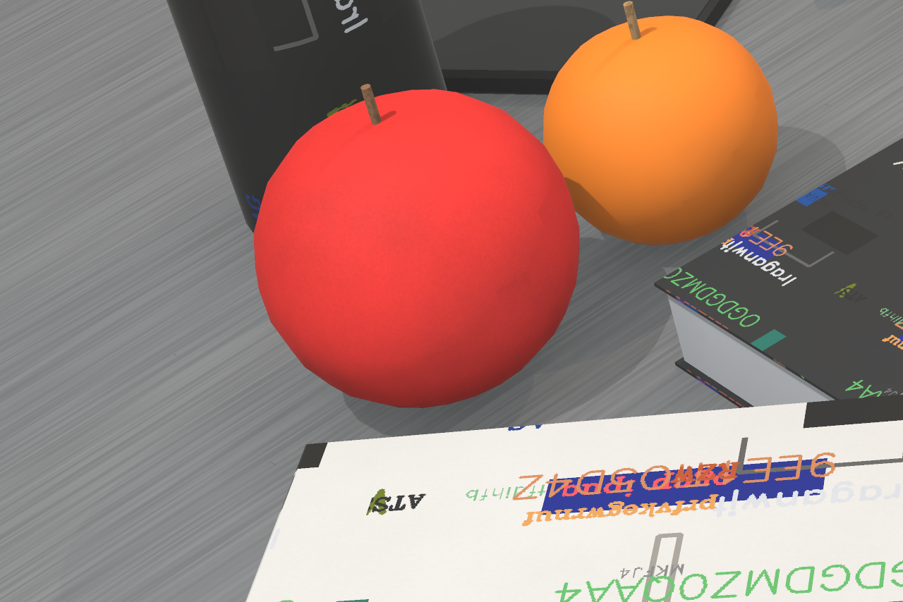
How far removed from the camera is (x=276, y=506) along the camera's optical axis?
26.63 inches

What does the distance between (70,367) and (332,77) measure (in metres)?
0.11

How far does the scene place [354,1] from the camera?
0.72m

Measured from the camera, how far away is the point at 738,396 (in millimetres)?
663

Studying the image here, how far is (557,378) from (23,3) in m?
0.35

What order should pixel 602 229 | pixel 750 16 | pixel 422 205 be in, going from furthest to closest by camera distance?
pixel 750 16, pixel 602 229, pixel 422 205

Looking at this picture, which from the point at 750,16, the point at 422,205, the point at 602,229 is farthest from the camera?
the point at 750,16

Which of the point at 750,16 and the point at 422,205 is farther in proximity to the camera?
the point at 750,16

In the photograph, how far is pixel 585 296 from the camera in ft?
2.36

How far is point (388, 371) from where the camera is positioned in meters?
0.66

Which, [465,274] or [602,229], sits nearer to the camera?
[465,274]

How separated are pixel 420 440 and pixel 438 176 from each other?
0.11 metres

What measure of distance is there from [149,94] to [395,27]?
16.5 cm

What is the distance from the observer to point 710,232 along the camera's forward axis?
71.7 centimetres

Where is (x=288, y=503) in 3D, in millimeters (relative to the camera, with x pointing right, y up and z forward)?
(-33, -41, 551)

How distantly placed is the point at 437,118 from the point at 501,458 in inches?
5.56

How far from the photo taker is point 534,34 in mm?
829

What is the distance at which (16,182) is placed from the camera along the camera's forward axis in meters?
0.85

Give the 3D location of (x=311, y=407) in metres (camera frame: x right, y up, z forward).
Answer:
(-0.037, -0.028, 0.708)

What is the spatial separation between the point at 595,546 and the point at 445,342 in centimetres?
14.7

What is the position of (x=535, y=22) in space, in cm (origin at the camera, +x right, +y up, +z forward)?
(2.6, 8.6, 83.5)

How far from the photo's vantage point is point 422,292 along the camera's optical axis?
0.65 m
